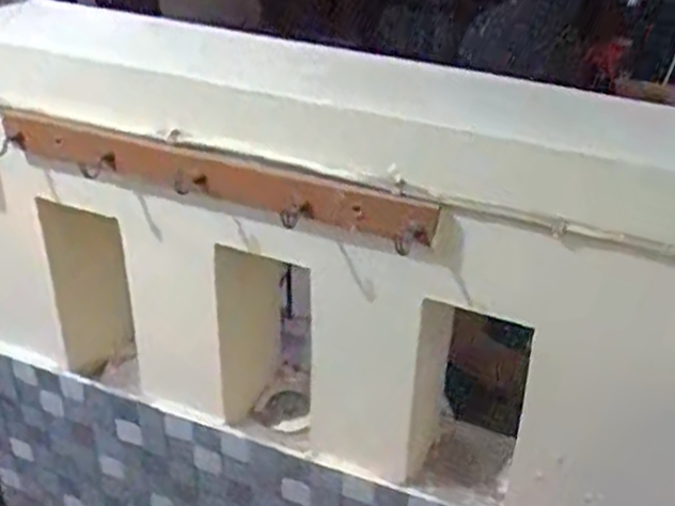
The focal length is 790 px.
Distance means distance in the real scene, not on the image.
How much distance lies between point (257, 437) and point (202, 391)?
0.09 m

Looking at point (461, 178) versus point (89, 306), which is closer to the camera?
point (461, 178)

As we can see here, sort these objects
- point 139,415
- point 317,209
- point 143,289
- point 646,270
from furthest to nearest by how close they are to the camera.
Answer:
point 139,415, point 143,289, point 317,209, point 646,270

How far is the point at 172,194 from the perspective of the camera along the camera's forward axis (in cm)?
81.9

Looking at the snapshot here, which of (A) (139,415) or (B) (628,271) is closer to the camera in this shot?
(B) (628,271)

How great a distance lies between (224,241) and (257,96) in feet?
0.56

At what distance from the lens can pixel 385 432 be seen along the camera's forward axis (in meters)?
0.91

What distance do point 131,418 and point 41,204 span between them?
0.31 metres

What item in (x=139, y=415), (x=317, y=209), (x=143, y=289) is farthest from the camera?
(x=139, y=415)

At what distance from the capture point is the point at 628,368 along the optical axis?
2.390 ft

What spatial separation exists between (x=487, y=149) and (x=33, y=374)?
0.74 metres

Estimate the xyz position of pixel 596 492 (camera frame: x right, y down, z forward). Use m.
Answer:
(0.272, 0.252, 0.820)

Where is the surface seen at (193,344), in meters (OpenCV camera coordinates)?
(-0.171, 0.109, 0.954)

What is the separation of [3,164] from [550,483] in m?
0.71

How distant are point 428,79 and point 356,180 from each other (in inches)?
4.62

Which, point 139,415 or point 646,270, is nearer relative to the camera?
point 646,270

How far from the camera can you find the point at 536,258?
698 millimetres

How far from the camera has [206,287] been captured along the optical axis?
2.954ft

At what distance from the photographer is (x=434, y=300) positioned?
0.76 m

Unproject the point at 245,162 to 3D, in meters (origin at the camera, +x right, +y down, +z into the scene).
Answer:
(-0.090, -0.088, 0.773)

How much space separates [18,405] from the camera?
115.0 centimetres

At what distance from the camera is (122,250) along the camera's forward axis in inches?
36.41

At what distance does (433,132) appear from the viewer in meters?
0.66
